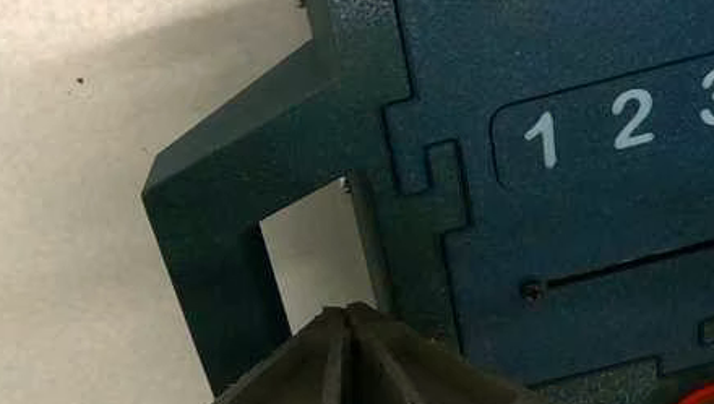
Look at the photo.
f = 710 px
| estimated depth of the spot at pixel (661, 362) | 0.142 m |
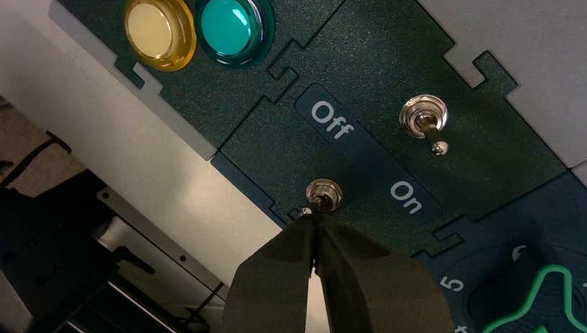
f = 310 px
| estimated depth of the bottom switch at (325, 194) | 0.138 m |
